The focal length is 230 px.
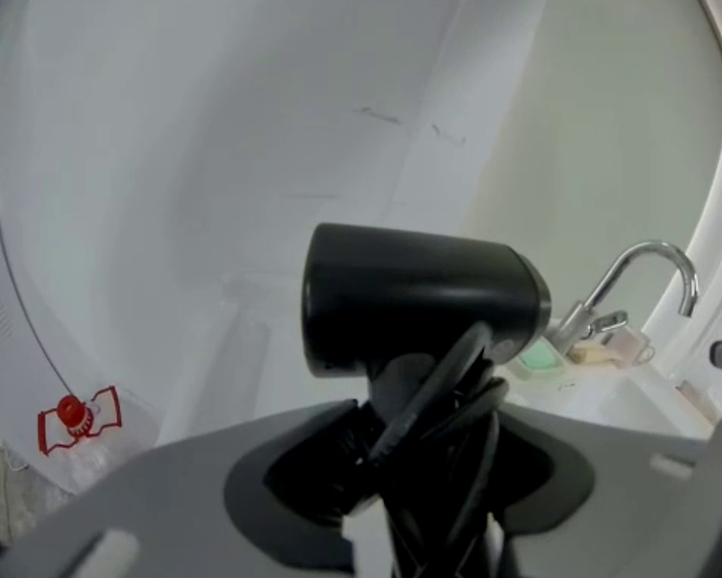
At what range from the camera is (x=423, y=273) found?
0.091 metres

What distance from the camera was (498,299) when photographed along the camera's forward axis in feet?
0.296

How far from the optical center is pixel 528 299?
0.297 ft

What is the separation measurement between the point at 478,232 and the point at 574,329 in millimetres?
247

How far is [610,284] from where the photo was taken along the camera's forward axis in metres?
0.224

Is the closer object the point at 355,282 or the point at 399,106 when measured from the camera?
the point at 355,282

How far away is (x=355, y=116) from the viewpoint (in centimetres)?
19.9

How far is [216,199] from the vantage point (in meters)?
0.233

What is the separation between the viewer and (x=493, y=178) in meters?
0.344

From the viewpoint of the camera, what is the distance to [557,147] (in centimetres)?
30.6

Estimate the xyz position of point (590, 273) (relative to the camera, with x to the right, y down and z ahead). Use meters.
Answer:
(0.634, -0.047, 0.445)

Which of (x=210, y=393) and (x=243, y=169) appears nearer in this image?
(x=210, y=393)

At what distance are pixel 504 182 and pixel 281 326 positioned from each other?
428 millimetres

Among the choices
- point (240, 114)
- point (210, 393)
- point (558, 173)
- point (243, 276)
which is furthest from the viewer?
point (558, 173)

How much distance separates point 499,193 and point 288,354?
42.6 cm

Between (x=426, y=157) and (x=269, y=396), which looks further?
(x=426, y=157)

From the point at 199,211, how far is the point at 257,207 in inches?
2.86

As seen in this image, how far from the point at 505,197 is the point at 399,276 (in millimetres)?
406

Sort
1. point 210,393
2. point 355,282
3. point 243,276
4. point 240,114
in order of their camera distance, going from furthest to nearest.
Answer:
point 243,276
point 240,114
point 210,393
point 355,282

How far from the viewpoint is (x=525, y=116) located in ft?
0.933

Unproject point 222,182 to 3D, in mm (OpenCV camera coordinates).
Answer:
(-153, -113, 225)

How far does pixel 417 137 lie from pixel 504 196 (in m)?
0.259

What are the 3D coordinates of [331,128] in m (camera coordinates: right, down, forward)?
(-0.034, -0.160, 0.205)
